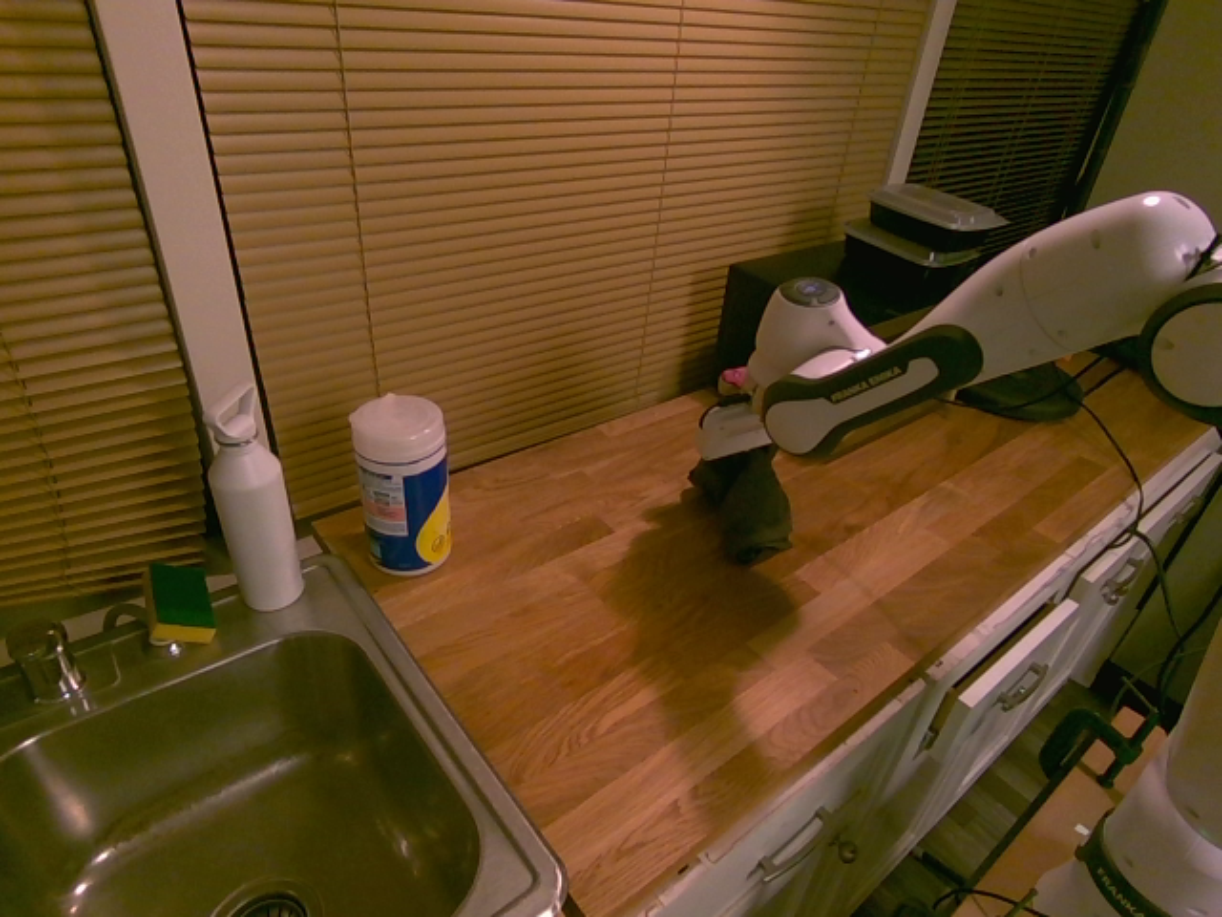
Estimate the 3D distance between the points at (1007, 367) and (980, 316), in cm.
5.4
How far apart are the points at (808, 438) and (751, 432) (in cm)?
20.1
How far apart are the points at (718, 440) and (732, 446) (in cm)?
3.1
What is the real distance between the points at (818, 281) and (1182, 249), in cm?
36.8
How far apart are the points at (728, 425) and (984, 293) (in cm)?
36.9
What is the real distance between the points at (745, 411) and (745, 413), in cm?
0.3
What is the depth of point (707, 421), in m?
0.969
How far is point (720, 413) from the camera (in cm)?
96.7
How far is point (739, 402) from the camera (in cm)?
96.3
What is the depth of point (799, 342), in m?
0.864
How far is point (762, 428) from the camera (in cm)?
100.5
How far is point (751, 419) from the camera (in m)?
0.977
